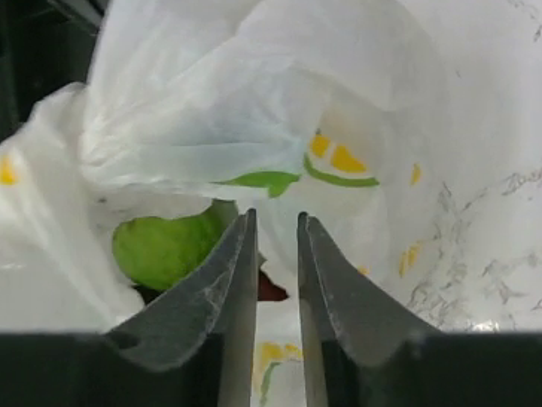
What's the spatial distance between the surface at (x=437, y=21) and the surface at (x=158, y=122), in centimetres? I get 32.1 cm.
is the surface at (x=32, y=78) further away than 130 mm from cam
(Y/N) Y
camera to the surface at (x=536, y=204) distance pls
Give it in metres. Roughly 0.396 m.
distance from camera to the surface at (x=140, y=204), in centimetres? Maybe 21.6 cm.
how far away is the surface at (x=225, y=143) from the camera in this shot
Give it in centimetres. 17.7 cm, roughly.
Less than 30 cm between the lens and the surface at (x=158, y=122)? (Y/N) Y
